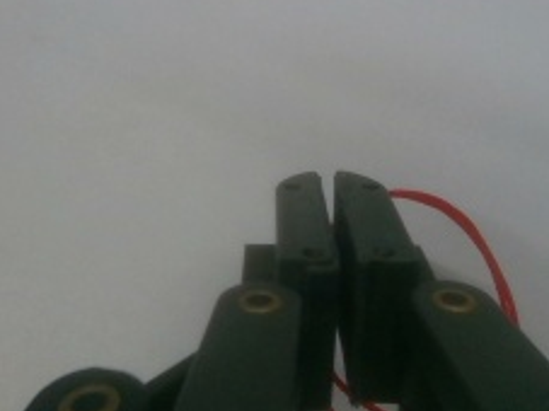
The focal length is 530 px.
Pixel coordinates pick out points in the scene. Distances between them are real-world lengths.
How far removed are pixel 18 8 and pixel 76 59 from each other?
0.04 meters

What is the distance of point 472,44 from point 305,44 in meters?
0.06

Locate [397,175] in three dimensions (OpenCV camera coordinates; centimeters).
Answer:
(3.8, -0.9, 16.1)

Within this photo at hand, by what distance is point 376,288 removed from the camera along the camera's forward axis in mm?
75

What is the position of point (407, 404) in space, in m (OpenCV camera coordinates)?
(0.019, 0.028, 0.075)

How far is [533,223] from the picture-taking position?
15.1cm

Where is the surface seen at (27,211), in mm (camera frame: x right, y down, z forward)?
(-77, 2, 164)

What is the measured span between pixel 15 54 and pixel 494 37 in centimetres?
17.5

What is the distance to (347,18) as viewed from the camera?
0.19 meters

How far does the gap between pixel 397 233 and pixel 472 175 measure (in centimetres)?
8.9

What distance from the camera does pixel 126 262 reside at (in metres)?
0.15

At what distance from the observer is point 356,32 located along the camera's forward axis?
18.8 cm

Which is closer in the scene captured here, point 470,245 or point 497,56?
point 470,245

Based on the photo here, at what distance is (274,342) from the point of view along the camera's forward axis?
0.208 ft

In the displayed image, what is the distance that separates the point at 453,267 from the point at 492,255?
0.01 metres

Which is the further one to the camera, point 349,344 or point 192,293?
point 192,293

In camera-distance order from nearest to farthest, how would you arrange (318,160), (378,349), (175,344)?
(378,349)
(175,344)
(318,160)

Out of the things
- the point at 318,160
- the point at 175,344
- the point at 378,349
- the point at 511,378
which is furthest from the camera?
the point at 318,160

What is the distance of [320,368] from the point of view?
80 mm

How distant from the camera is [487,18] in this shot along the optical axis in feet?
0.61

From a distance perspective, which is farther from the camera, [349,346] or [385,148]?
[385,148]

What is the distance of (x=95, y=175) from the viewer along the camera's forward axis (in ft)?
0.55
